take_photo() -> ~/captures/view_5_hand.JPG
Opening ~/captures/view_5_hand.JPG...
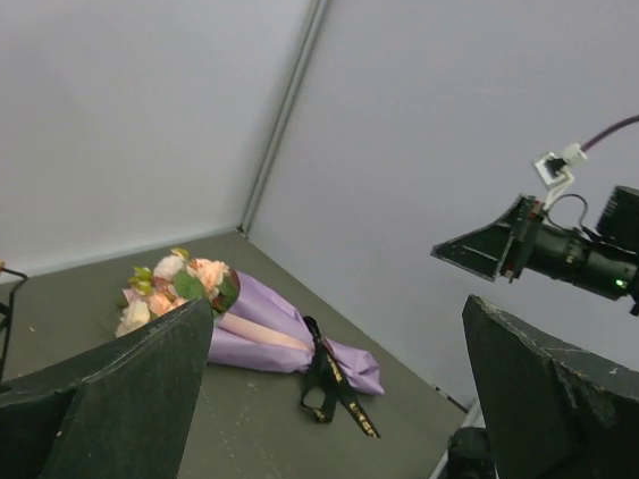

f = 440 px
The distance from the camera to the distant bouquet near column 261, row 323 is 76.1 cm.
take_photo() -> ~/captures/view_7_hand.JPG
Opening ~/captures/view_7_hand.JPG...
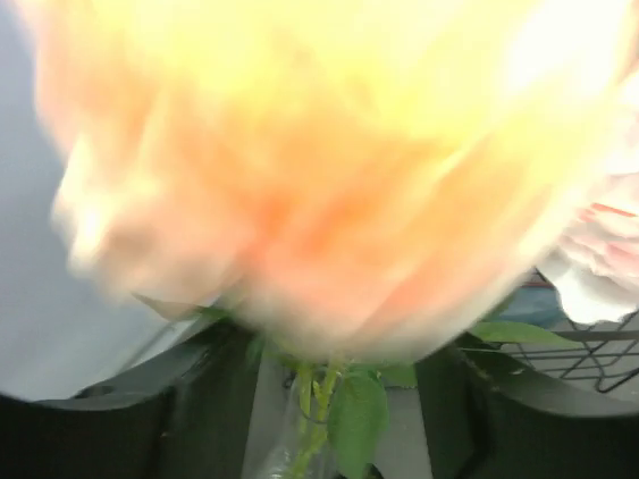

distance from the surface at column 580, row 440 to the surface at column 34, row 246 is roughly 38.3 cm
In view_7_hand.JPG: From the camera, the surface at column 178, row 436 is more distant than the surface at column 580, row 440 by 2.6 cm.
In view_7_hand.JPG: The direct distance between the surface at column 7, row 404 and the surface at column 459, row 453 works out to 8.0 cm.
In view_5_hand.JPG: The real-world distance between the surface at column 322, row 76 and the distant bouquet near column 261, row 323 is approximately 59.4 cm.
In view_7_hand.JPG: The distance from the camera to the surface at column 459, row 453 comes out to 8.8 cm.
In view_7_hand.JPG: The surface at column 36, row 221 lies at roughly 33.4 cm from the camera.
